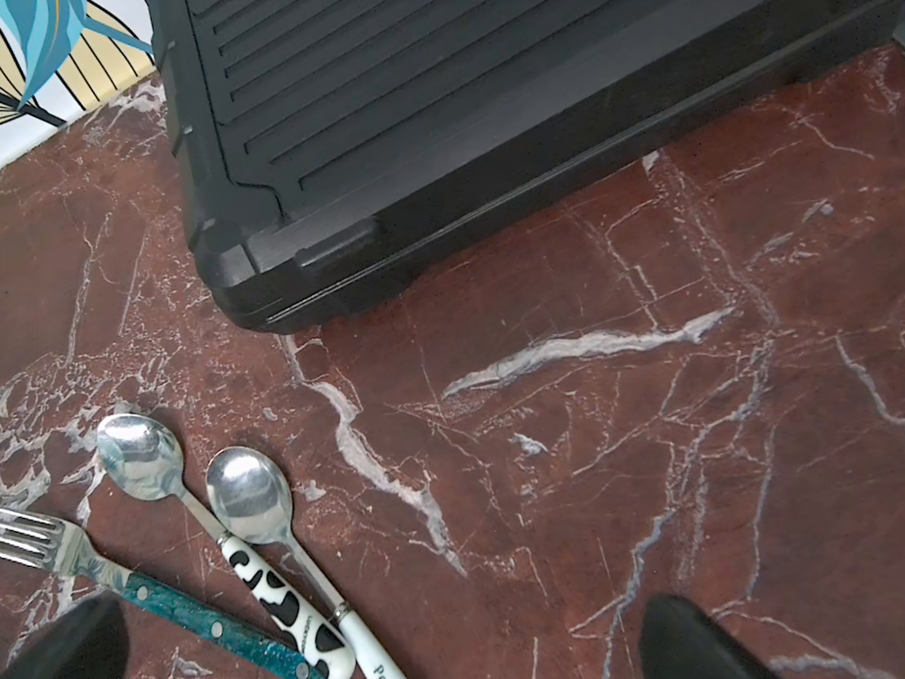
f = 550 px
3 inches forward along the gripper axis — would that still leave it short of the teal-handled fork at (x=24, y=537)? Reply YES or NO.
YES
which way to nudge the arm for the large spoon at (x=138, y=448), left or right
left
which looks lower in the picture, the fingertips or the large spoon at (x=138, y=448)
the fingertips
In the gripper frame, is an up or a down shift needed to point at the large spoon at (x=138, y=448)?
down
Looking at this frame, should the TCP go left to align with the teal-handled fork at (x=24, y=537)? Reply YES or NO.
YES
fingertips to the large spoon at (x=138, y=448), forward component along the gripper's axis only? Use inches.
6.4 inches
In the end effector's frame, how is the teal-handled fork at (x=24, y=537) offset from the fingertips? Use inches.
left 8.2 inches, down 6.5 inches, forward 6.5 inches
